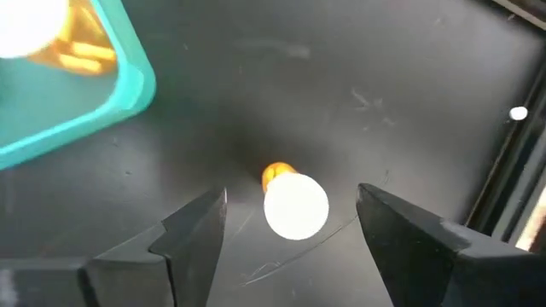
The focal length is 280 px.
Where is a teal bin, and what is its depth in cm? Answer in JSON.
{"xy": [60, 105], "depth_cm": 16.0}
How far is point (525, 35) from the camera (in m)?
0.18
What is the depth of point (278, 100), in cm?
17.5
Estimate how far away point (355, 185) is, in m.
0.19
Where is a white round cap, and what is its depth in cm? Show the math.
Position in the image: (296, 207)
Endpoints: (296, 173), (296, 240)
Apparent size = 240 − 173 = 67 px
True size ≈ 3.0 cm
Depth = focal length × true size / apparent size = 280 × 3.0 / 67 = 12.5 cm
